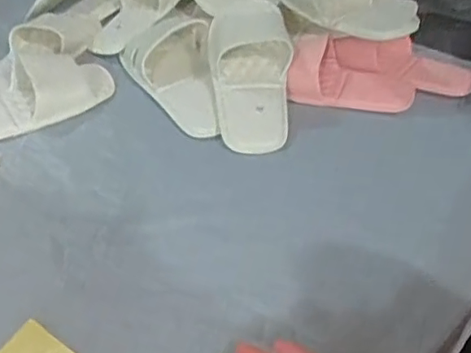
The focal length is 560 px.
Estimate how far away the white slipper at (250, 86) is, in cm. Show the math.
Edges: (250, 0), (250, 154)
True size across the line of sight ~ 20.4 cm
Apparent size = 154 - 0 = 154 px
Depth = focal length * true size / apparent size = 560 * 20.4 / 154 = 74.2 cm
